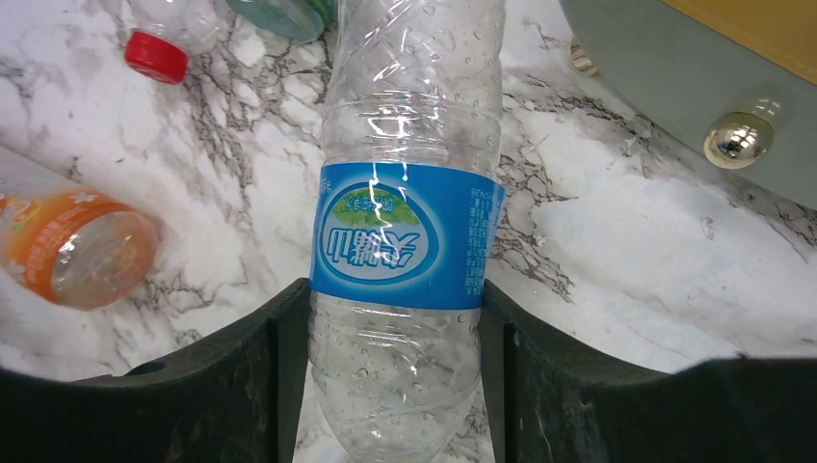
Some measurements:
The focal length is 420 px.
**Is it accurate to tell a viewer of this photo that the green bottle at (293,18) sits on the right side of the orange bottle at (77,240)?**
yes

**Sweeping across the image from its left edge, which of the orange bottle at (77,240) or the green bottle at (293,18) would the gripper draw level with first?**
the orange bottle

